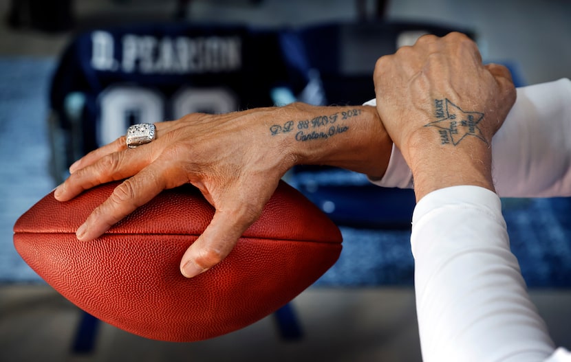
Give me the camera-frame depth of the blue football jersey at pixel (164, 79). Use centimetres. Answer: Around 150.6 cm.
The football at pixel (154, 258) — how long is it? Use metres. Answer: It measures roughly 0.272 m.
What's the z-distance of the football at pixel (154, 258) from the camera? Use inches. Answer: The depth is 29.3 in.
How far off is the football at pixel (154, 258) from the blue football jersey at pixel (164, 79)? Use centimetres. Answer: Approximately 80.4 cm.
